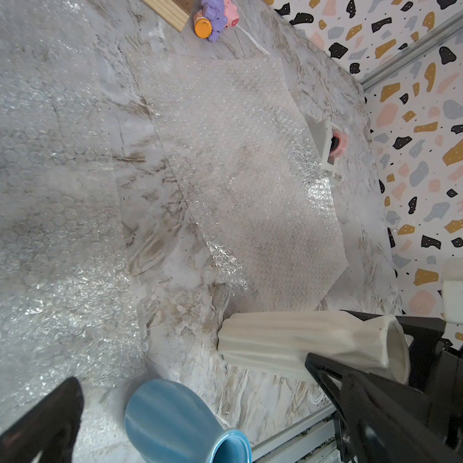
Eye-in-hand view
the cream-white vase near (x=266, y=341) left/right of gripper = right
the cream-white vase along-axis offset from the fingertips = 11.6 cm
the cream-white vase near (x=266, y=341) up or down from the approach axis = down
